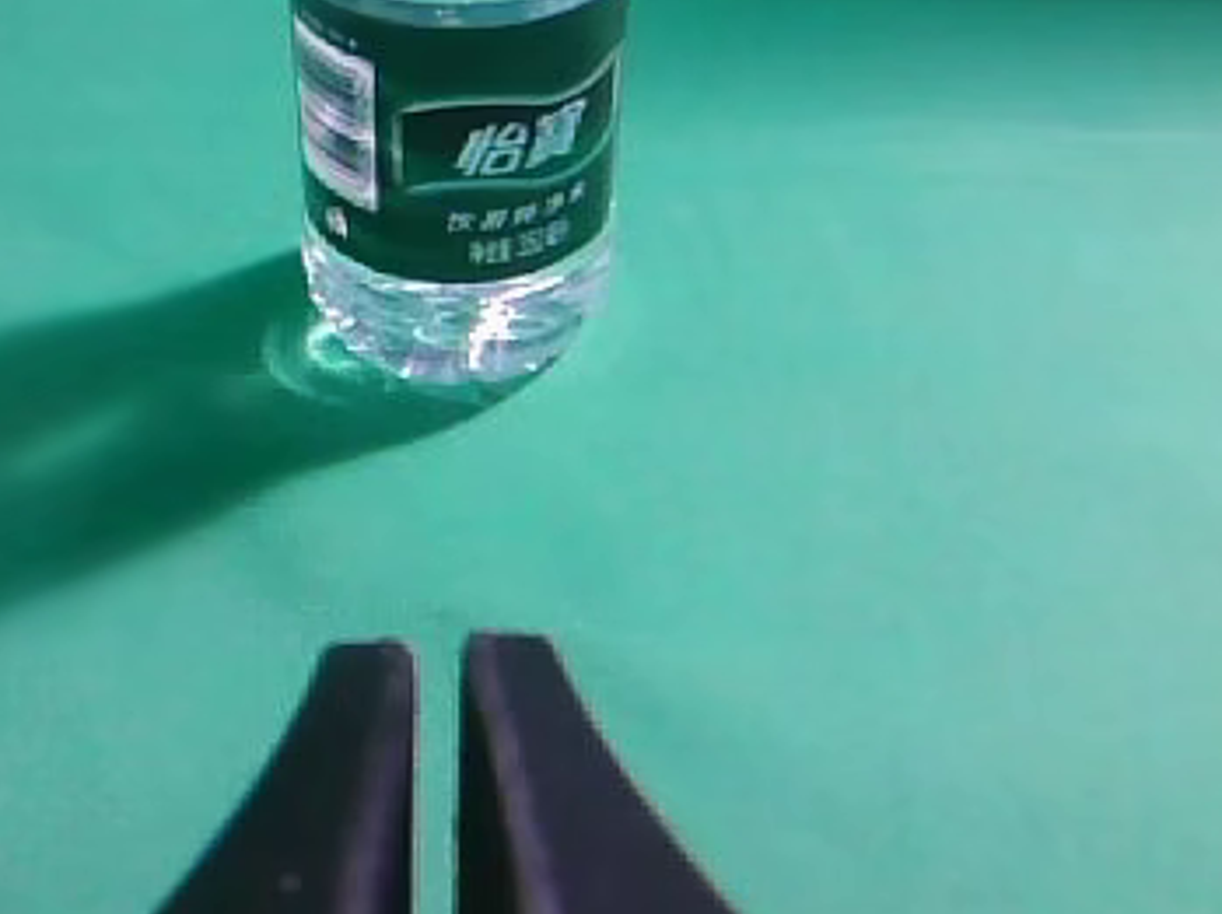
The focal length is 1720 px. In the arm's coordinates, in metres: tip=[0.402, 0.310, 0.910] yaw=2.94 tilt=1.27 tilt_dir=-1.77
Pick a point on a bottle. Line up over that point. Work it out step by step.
Bottle: at (456, 61)
Where the gripper would land: below the image
Offset right in the image ≈ 0.003 m
Offset up in the image ≈ 0.167 m
Image right, in the arm's axes = (cos(yaw), sin(yaw)) = (cos(2.94), sin(2.94)) = (-0.980, 0.200)
Image up, in the arm's axes = (-sin(yaw), cos(yaw)) = (-0.200, -0.980)
Move = offset right × image right + offset up × image up = 0.003 × (-0.980, 0.200) + 0.167 × (-0.200, -0.980) = (-0.036, -0.163) m
Goal = tip + move = (0.402, 0.310) + (-0.036, -0.163) = (0.366, 0.147) m
Length of the move = √((-0.036)² + (-0.163)²) = 0.167 m
Lined up to begin with (within 0.02 m)? 0.167 ≥ 0.02, so no
